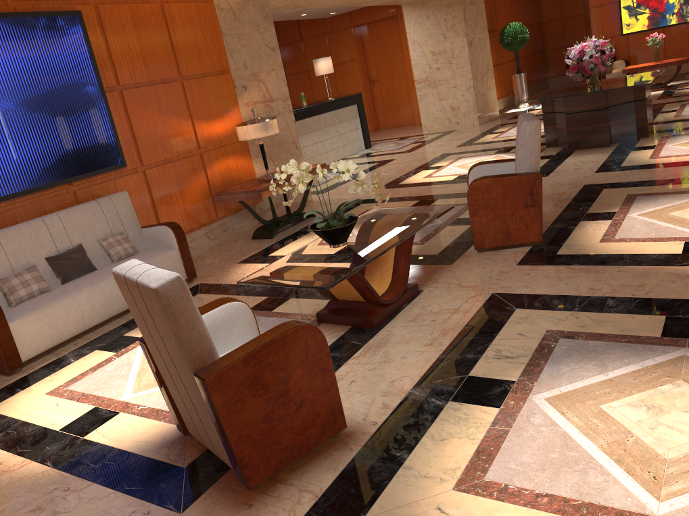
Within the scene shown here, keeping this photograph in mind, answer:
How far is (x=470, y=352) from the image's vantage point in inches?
128

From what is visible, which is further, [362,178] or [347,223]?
[347,223]

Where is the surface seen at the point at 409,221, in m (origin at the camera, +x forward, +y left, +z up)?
(4.17, -0.45, 0.26)

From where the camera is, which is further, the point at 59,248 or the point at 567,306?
the point at 59,248

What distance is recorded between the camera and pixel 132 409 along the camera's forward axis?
3402 mm

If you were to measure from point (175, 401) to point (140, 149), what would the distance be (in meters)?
3.80

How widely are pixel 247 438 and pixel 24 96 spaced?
399cm

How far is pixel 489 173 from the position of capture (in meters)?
5.09

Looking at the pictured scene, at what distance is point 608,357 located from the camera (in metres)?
2.91

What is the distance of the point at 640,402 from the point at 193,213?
16.6ft

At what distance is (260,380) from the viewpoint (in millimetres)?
2407

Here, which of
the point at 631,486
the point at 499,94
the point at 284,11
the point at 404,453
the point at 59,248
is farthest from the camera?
the point at 499,94

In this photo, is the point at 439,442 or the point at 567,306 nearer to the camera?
the point at 439,442

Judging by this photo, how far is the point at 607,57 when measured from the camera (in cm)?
783

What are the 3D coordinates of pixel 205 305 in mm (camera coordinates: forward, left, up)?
(2996, 690, -237)

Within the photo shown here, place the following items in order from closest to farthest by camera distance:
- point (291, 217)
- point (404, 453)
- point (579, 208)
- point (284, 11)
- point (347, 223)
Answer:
point (404, 453) → point (347, 223) → point (579, 208) → point (291, 217) → point (284, 11)

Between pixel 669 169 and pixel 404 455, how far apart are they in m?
4.91

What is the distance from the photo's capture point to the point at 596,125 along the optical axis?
7.66 metres

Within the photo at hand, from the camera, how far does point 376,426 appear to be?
9.05 feet

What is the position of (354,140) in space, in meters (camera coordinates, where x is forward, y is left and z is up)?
(12.12, -0.21, 2.39)

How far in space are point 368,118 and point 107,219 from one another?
10.9 metres

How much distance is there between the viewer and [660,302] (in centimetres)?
334

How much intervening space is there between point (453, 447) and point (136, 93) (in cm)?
488
